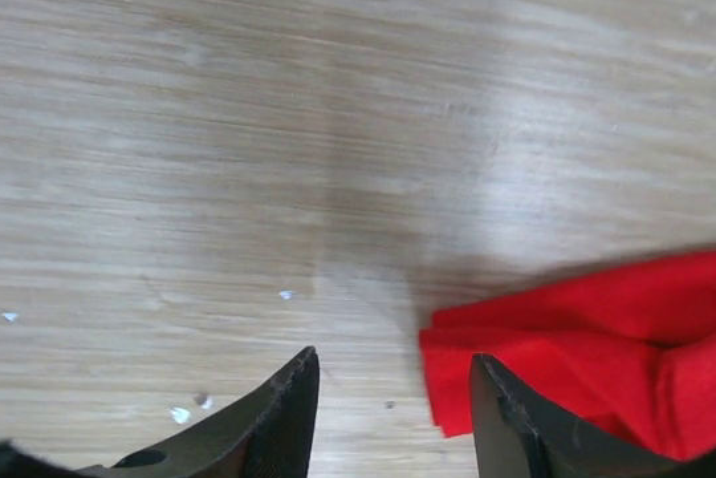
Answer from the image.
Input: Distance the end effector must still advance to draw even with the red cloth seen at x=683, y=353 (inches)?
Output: 0.3 inches
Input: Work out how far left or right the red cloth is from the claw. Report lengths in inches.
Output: right by 3.5 inches
